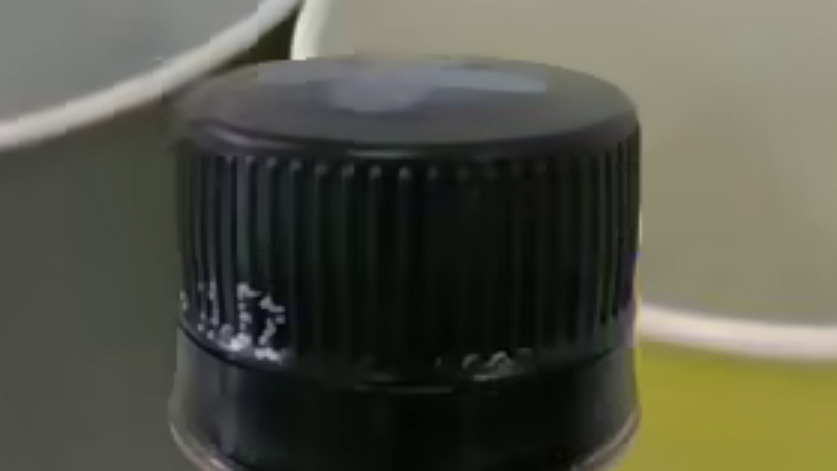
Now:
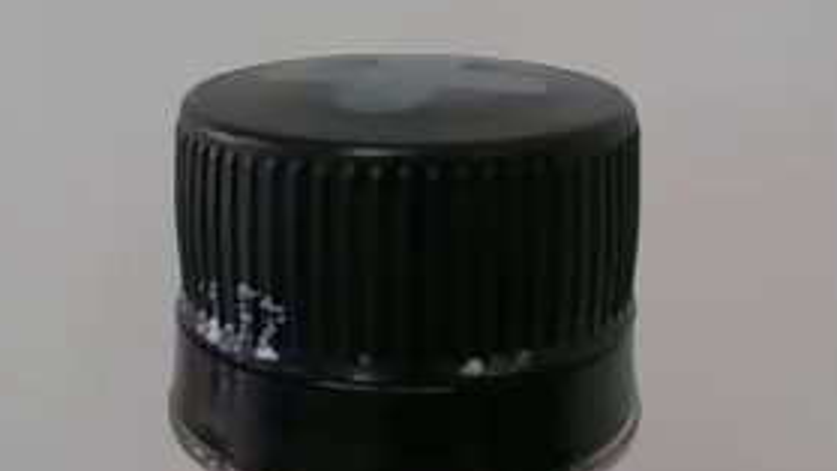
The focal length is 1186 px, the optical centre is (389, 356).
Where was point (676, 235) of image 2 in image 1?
out of view
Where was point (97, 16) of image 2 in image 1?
out of view
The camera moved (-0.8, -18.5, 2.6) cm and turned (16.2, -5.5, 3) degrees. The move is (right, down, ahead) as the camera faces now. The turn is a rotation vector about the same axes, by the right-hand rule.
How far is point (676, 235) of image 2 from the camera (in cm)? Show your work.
In image 1: out of view, so can't triangulate
Depth ≈ 28.6 cm
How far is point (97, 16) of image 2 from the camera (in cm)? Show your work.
In image 1: out of view, so can't triangulate
Depth ≈ 32.3 cm
